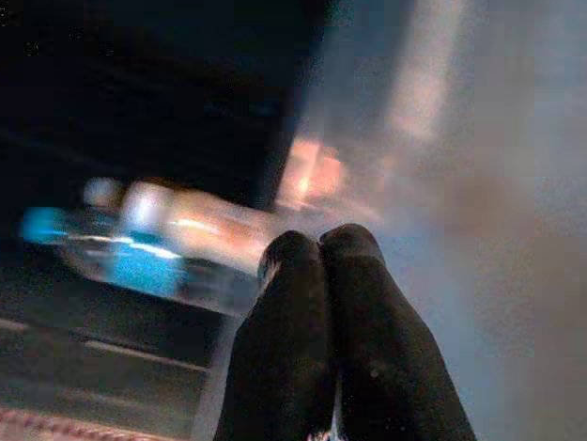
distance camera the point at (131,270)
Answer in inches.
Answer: 12.6 inches
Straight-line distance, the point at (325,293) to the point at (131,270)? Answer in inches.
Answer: 11.5 inches
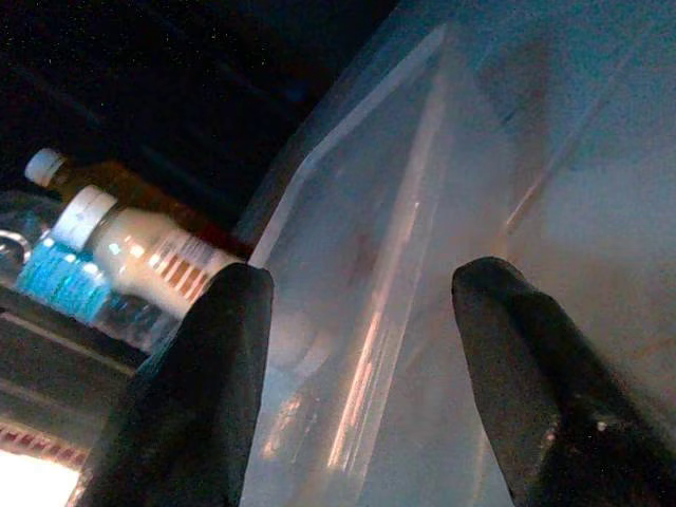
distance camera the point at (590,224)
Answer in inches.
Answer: 5.1 inches
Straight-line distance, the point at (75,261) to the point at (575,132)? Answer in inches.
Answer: 11.7 inches
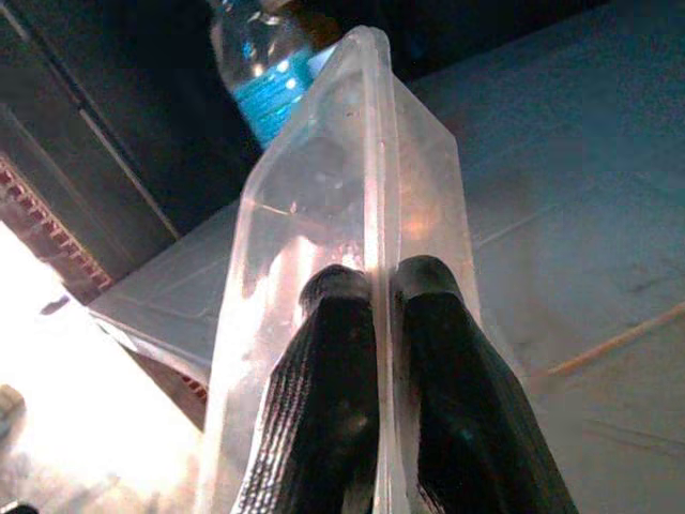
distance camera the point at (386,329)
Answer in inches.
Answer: 3.4 inches
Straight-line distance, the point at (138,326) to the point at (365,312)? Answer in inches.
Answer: 17.1 inches
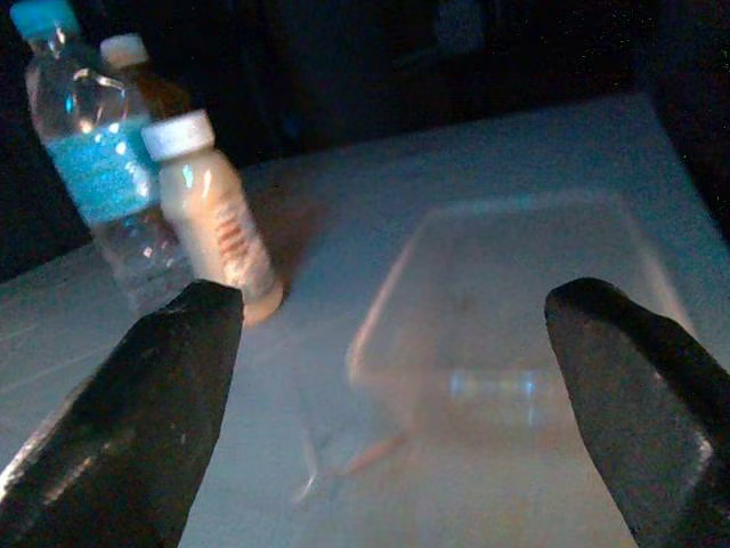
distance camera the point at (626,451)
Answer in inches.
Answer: 2.8 inches
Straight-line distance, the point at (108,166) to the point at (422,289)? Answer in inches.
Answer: 8.2 inches
